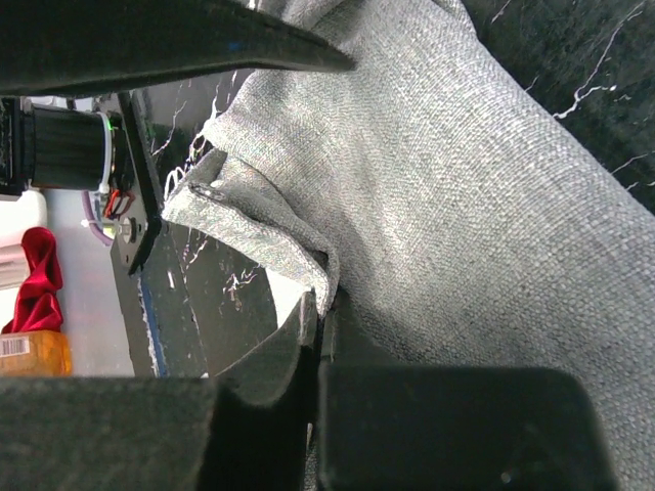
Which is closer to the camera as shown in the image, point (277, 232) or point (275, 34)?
point (275, 34)

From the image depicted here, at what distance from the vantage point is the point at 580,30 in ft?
0.312

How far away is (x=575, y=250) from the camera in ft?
0.281

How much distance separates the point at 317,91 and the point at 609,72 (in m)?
0.084

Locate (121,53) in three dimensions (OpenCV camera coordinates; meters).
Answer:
(-0.032, -0.030, 0.070)

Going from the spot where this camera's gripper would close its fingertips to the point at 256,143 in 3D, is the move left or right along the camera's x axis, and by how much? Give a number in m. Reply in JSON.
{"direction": "left", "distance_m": 0.024}

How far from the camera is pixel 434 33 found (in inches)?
4.39

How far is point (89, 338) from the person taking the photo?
48.1 cm

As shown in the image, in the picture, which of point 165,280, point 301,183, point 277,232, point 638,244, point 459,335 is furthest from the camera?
point 165,280

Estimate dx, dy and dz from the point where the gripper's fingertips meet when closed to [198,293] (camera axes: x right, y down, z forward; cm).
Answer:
(-7.3, 0.8, 10.7)

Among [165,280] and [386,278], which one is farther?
[165,280]

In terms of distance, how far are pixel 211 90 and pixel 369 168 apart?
0.146 meters

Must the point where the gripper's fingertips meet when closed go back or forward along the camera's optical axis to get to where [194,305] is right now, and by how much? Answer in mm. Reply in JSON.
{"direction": "forward", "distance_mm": 110}

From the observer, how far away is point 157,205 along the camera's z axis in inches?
12.57

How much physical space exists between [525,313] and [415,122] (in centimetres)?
5.5

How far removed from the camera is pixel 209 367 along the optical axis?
9.73 inches

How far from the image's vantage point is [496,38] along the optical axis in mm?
111

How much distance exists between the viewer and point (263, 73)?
0.154 metres

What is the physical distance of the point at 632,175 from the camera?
0.287ft

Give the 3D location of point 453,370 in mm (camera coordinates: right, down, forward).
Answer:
(10, 10, 34)

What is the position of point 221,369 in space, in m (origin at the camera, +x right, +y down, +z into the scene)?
(-0.055, 0.065, 0.234)

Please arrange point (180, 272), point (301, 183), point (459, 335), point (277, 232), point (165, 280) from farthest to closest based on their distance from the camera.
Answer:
point (165, 280), point (180, 272), point (301, 183), point (277, 232), point (459, 335)

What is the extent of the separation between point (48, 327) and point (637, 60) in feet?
2.222

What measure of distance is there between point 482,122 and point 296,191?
7.3 centimetres

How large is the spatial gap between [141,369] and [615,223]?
0.331 m

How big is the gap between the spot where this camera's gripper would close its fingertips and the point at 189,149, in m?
0.158
